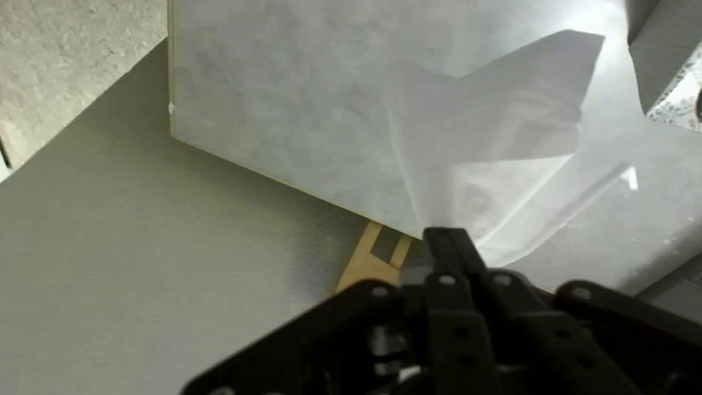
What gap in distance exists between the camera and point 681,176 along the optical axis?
61.5 centimetres

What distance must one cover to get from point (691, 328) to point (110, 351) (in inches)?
32.50

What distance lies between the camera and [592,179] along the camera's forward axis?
2.162 feet

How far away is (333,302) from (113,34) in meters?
2.028

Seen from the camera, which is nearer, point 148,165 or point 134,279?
point 134,279

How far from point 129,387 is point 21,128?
2211 millimetres

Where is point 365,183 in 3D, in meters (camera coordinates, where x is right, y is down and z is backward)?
(0.024, -0.023, -0.796)

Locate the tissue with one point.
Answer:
[506,113]

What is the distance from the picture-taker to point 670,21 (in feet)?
1.480

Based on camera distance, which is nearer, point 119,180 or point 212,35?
point 212,35

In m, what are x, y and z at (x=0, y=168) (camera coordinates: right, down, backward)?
(-1.882, -0.155, -2.628)

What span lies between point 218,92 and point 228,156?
13.3 centimetres

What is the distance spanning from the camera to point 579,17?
52.0 centimetres

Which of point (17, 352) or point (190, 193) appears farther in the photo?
point (190, 193)

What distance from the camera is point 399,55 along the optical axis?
0.616 metres

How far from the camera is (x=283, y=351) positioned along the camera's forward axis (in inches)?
3.83

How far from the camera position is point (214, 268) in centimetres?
84.4

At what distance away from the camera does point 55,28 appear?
189.6cm
